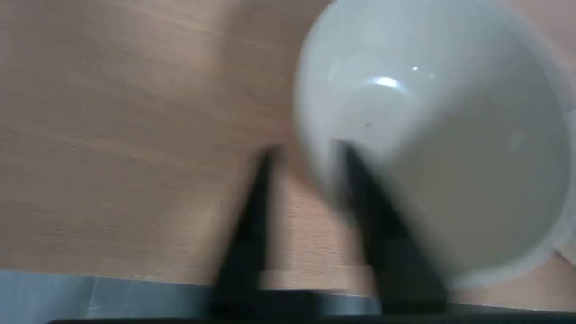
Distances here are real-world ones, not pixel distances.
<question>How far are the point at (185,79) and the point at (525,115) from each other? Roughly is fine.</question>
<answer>177 millimeters</answer>
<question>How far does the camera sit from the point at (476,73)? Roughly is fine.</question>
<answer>161 millimeters</answer>
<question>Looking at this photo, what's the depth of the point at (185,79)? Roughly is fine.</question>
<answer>153 millimeters</answer>
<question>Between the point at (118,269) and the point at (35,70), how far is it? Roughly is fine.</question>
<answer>97 millimeters</answer>
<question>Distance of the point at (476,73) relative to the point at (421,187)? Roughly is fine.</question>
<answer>71 millimeters</answer>
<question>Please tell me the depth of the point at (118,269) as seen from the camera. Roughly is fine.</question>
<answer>121 millimeters</answer>
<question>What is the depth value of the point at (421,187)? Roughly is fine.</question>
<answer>160 millimeters</answer>
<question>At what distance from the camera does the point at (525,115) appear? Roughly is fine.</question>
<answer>149 millimeters</answer>
